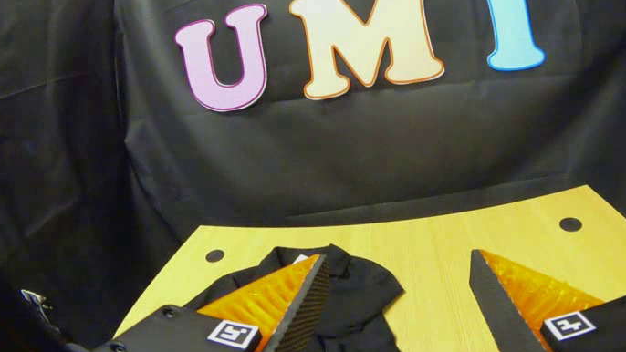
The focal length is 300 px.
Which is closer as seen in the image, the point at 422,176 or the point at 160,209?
the point at 422,176

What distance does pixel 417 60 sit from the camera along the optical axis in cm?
62.8

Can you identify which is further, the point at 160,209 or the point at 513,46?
the point at 160,209

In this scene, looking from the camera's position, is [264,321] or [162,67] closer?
[264,321]

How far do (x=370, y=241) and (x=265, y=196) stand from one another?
0.358 metres

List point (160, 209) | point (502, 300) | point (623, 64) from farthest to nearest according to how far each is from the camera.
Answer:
point (160, 209), point (623, 64), point (502, 300)

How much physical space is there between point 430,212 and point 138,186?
98.3cm

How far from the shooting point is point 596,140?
0.585 meters

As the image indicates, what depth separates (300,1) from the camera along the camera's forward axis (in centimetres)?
63.0

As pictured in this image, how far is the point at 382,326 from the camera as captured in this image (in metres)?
0.396

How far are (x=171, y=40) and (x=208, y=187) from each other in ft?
1.655

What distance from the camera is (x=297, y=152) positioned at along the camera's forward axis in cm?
78.4

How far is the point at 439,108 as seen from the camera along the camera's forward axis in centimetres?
66.2

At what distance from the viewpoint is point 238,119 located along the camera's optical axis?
2.559 ft

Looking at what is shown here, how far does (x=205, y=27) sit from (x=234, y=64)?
0.519 ft

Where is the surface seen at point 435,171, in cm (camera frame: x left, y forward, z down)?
(-31.6, 73.3, -1.0)

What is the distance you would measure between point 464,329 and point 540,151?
24.27 inches

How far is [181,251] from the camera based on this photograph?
2.425 ft

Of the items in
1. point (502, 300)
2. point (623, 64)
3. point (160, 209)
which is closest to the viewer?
point (502, 300)

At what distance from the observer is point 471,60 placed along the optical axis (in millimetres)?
598

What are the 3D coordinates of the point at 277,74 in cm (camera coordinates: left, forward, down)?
(9.7, 71.2, -28.3)

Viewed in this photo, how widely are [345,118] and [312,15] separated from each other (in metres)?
0.303

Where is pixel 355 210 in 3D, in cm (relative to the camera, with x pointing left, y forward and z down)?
(-11.5, 82.1, 10.7)
